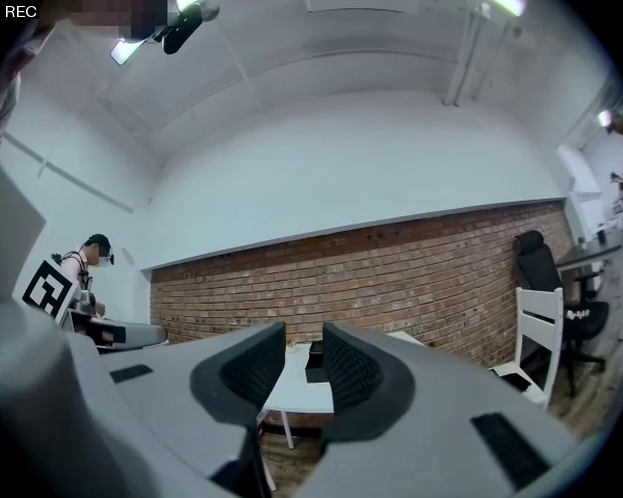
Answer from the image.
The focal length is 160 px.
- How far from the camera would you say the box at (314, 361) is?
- Approximately 0.53 metres
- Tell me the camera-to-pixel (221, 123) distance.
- Approximately 1.47 metres
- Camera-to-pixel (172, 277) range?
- Approximately 1.24 metres
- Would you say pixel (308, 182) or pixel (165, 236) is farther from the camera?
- Pixel (165, 236)
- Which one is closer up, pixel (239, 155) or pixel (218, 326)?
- Pixel (218, 326)
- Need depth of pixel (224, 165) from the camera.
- Approximately 1.28 metres
